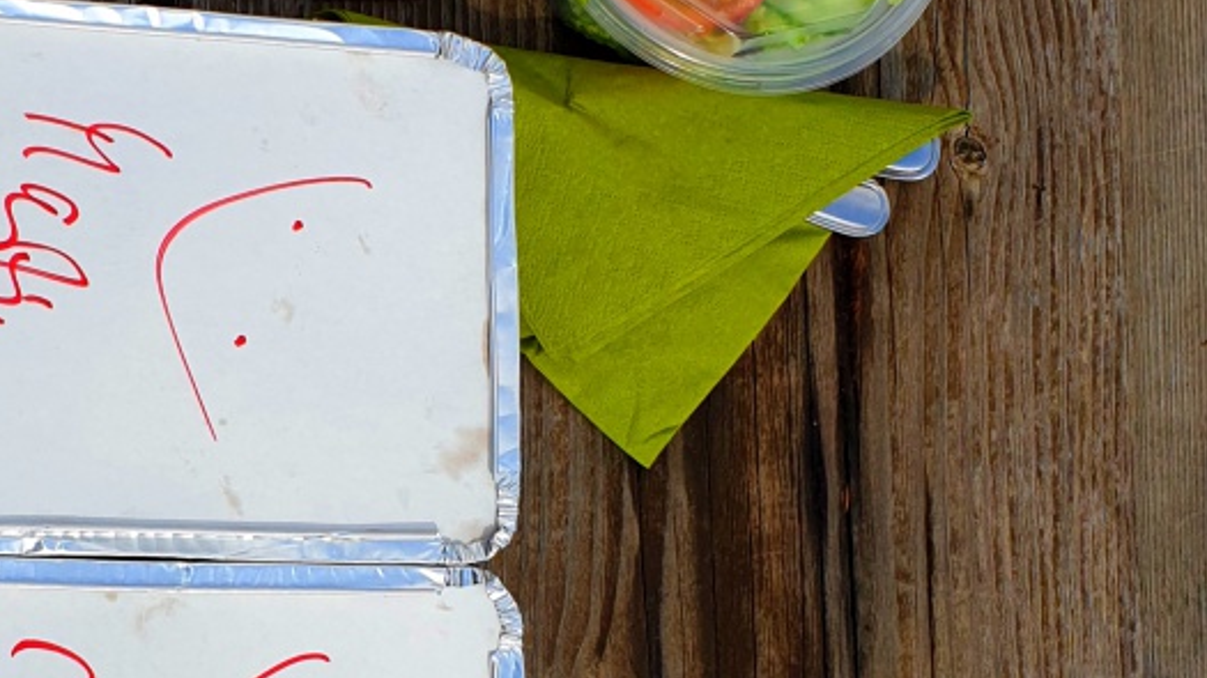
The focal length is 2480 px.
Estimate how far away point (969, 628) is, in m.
0.724
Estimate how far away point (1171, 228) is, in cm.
84.2
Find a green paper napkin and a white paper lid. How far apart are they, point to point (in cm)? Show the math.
Green paper napkin: pixel (672, 224), depth ≈ 69.5 cm
White paper lid: pixel (116, 279), depth ≈ 64.2 cm
Offset in the image plane ≈ 15.3 cm
Depth offset = 69.5 - 64.2 = 5.3 cm
Straight-line distance = √(offset in the image plane² + depth offset²) = √(15.3² + 5.3²) = 16.2 cm
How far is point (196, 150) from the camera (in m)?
0.649
